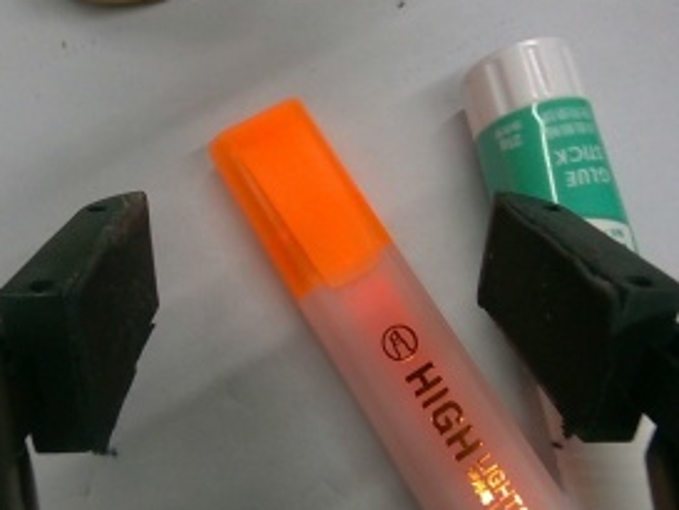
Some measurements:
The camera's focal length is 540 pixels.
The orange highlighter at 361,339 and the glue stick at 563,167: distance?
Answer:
53 mm.
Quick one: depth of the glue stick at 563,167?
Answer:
112 mm.
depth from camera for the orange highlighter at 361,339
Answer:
107 mm.
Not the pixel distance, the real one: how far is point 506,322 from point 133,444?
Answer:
77 mm.
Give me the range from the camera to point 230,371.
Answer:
114 mm.
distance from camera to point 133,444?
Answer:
107 mm.
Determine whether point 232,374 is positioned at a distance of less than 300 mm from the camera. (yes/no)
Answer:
Yes.
